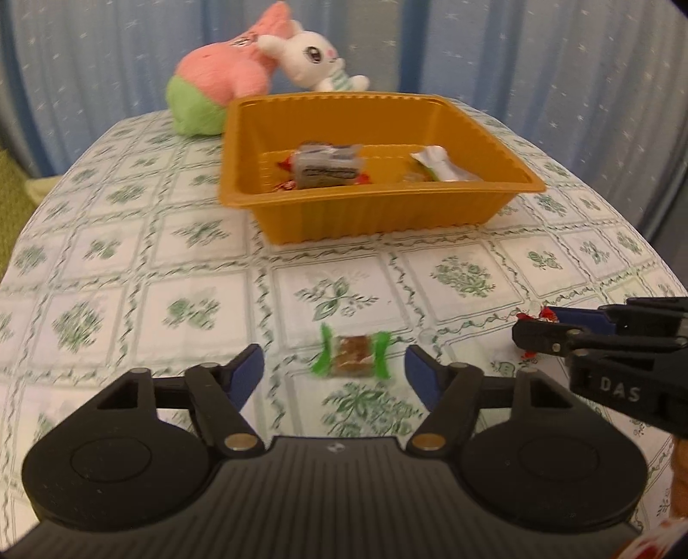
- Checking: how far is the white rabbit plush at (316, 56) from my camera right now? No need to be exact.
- 389 mm
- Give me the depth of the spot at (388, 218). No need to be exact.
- 252 mm
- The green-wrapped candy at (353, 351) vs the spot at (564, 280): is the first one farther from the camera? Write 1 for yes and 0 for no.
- 0
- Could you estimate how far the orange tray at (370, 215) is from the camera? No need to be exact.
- 244 mm
